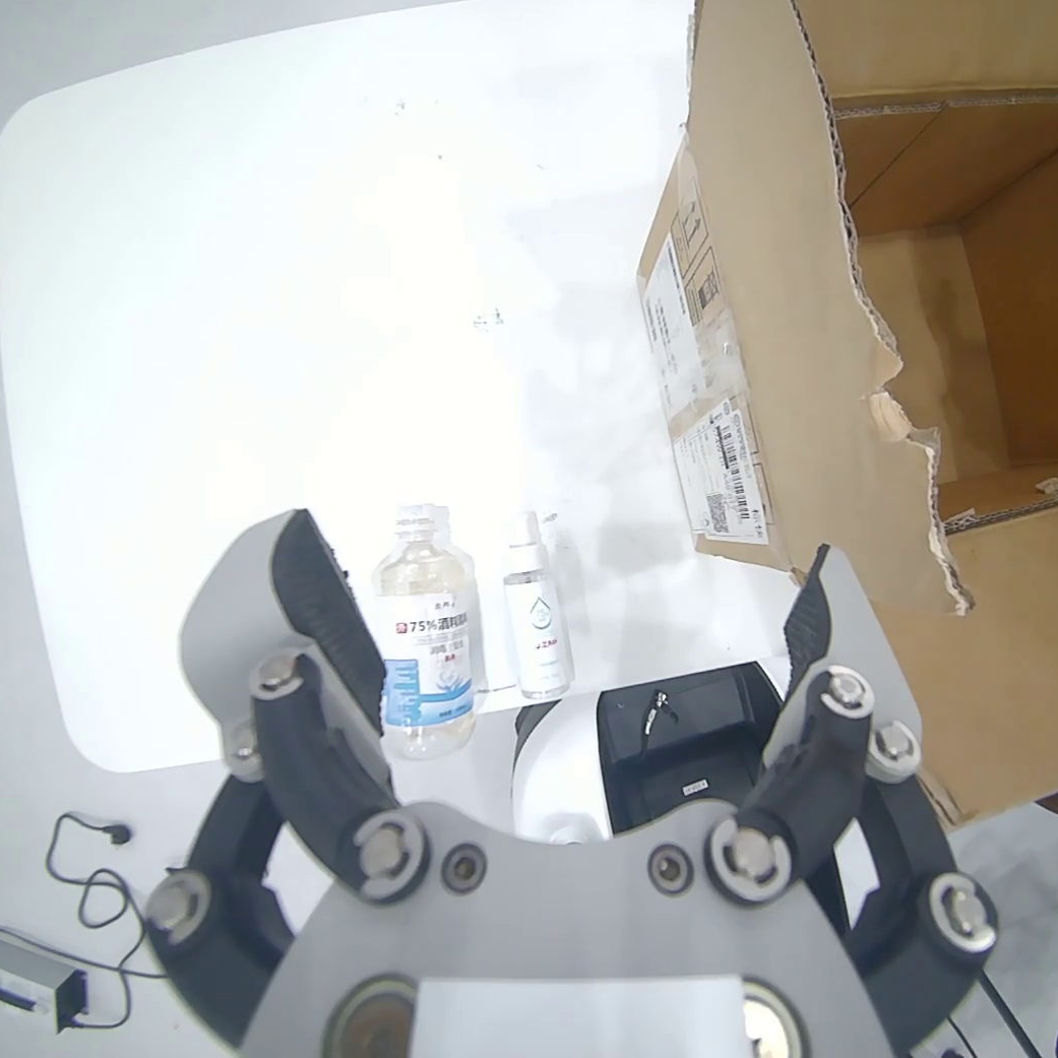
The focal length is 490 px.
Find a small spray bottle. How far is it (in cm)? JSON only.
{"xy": [543, 657], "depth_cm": 36.0}
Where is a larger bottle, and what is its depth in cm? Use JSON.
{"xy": [421, 582], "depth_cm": 33.9}
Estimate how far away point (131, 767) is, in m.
0.38
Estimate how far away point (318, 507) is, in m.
0.39
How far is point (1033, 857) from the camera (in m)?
1.08
